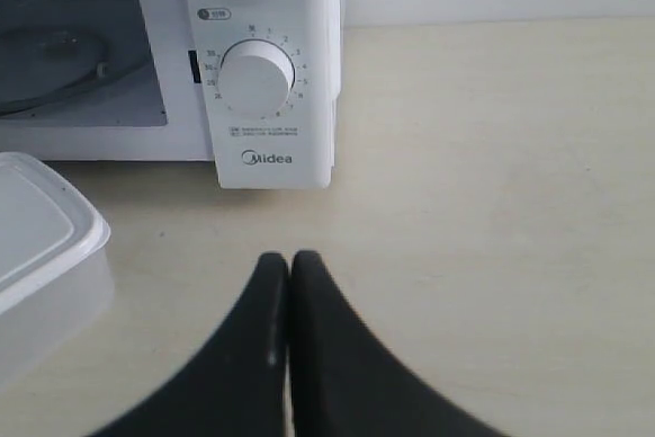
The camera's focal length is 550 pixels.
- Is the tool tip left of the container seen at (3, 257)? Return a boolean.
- False
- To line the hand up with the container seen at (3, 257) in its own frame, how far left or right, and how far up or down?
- 0.156 meters left; 0.094 meters down
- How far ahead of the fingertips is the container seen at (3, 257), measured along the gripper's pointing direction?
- 0.167 meters
